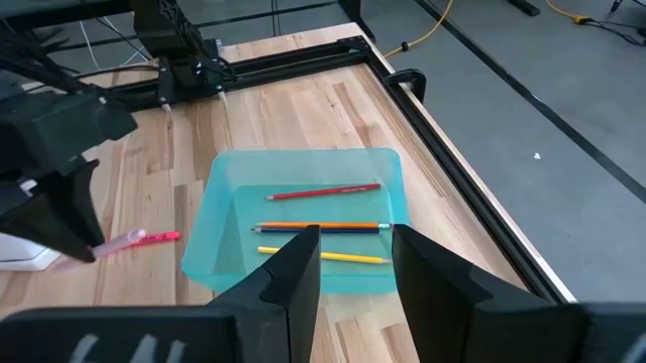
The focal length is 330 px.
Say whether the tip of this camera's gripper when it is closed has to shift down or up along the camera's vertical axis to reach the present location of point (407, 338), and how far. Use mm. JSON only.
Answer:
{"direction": "down", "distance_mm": 155}

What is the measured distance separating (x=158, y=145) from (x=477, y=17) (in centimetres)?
283.3

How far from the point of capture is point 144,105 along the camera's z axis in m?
0.633

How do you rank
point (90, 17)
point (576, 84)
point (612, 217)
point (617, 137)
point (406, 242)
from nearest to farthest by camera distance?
point (406, 242)
point (90, 17)
point (612, 217)
point (617, 137)
point (576, 84)

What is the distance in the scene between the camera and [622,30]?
94.12 inches

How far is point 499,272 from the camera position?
0.405 meters

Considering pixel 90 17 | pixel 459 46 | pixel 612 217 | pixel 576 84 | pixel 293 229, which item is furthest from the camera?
pixel 459 46

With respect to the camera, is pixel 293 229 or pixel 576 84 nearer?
pixel 293 229

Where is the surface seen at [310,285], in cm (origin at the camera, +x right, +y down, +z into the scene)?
(-0.5, 2.5, 7.8)

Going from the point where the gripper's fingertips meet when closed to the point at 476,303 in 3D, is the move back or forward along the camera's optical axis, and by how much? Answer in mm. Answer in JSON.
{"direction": "back", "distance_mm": 50}

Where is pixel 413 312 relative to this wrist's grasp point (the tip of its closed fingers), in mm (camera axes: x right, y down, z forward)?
(12, 16, -22)

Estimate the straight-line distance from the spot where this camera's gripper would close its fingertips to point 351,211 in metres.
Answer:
0.364

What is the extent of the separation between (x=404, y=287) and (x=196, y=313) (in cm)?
7.1

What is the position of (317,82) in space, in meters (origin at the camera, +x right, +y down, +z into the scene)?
(-0.026, -0.206, 0.676)

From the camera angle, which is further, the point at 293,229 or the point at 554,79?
the point at 554,79

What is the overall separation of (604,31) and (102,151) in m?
3.237

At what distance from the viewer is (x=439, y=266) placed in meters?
0.075

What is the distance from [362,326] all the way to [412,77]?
463 mm

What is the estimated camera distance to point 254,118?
611 millimetres

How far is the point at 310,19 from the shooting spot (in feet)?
8.525

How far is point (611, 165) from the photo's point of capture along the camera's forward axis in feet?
5.309

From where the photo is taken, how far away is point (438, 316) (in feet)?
0.238

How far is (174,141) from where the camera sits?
1.893 ft

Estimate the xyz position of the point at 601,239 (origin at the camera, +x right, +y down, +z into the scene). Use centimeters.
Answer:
(114.3, 24.2, 137.1)

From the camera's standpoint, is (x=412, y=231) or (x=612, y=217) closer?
(x=412, y=231)

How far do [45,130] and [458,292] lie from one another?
24.5 cm

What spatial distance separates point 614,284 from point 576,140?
0.812 metres
